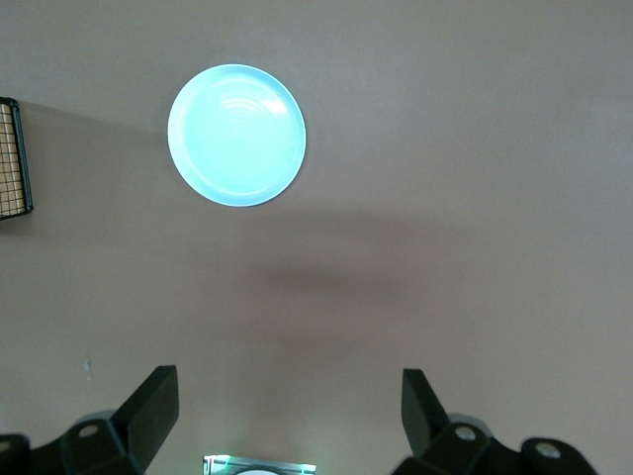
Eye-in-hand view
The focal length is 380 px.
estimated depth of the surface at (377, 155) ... 533 mm.
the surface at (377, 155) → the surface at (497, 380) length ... 415 mm.
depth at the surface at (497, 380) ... 620 mm.
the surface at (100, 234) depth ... 565 mm.
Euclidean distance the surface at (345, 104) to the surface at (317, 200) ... 136 mm.
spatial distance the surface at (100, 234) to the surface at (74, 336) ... 183 mm.
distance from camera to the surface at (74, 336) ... 608 mm.
